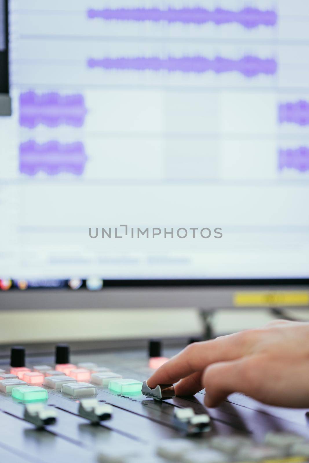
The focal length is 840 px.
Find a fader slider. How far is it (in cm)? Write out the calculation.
Position in the image: (94, 411)
Opposite edges: (79, 406), (111, 415)
Size in pixels = √((111 − 79)² + (415 − 406)²) = 33 px
Real size ≈ 2.2 cm
Distance = focal length × real size / size in pixels = 840 × 2.2 / 33 = 56.0 cm
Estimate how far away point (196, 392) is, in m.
0.649
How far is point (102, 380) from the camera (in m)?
0.671
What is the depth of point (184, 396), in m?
0.644
